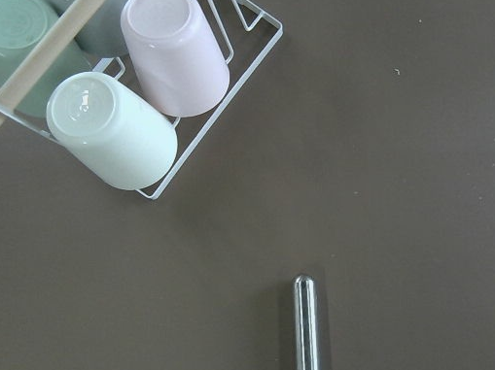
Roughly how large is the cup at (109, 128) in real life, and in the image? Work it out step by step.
True size: about 10.1 cm
Edge pixels: (58, 88), (165, 173)
Size in pixels = sqrt((165 - 58)^2 + (173 - 88)^2) = 137 px
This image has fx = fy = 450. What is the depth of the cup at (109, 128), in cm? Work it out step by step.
Distance = focal length * true size / size in pixels = 450 * 10.1 / 137 = 33.2 cm
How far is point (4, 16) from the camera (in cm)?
31.7
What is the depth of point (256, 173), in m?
0.467
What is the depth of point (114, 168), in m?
0.338
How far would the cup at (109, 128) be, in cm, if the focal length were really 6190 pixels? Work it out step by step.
Distance = focal length * true size / size in pixels = 6190 * 10.1 / 137 = 456.3 cm
